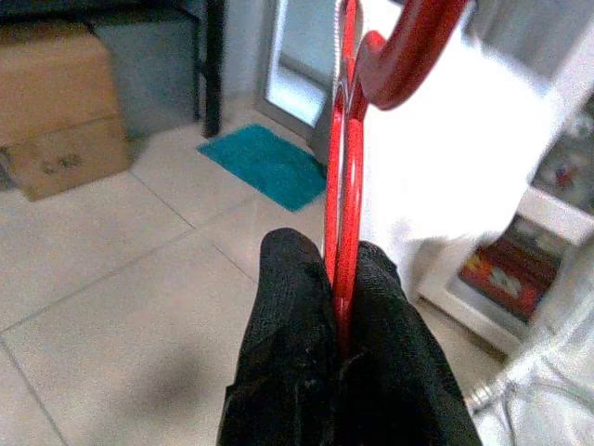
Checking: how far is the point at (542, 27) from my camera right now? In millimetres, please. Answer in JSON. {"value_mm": 931}
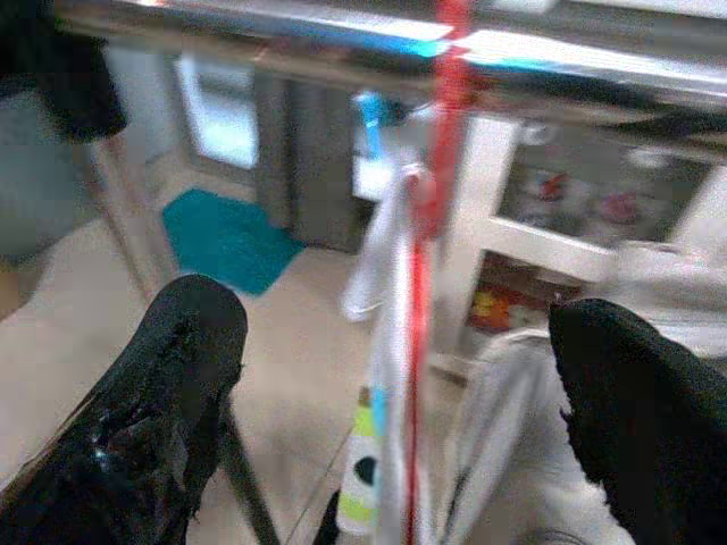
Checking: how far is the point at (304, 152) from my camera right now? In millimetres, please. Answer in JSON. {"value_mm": 1106}
